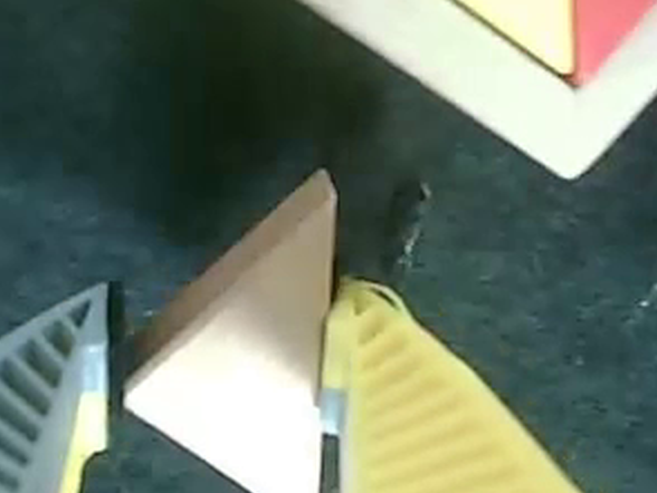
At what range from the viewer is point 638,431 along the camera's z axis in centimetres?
17.1

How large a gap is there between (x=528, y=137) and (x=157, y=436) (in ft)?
0.227

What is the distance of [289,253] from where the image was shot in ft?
0.393

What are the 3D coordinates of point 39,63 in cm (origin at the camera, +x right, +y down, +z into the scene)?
(-3.6, -2.3, 12.3)

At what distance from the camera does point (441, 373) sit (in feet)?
0.374

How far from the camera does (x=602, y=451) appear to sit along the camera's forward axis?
172 mm

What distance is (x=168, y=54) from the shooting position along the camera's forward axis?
4.94 inches

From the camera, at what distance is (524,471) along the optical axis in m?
0.099

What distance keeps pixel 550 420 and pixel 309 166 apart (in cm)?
6.0

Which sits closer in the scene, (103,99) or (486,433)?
(486,433)

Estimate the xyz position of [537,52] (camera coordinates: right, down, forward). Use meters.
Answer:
(0.026, -0.024, 0.131)

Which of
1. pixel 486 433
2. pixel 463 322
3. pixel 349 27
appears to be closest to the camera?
pixel 486 433

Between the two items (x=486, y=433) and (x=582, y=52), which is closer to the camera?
(x=486, y=433)

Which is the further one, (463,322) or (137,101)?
(463,322)

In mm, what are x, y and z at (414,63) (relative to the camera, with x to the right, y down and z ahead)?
(11, -23, 129)

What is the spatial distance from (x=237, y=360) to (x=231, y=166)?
27 millimetres

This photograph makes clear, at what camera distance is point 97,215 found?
0.134 metres

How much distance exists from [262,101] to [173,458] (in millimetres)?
59

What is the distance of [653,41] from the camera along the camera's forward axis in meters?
0.134

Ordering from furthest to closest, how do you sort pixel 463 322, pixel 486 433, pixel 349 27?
1. pixel 463 322
2. pixel 349 27
3. pixel 486 433

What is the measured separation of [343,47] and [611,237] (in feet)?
0.162

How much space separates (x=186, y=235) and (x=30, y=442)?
4.8cm

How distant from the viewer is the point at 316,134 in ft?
0.441
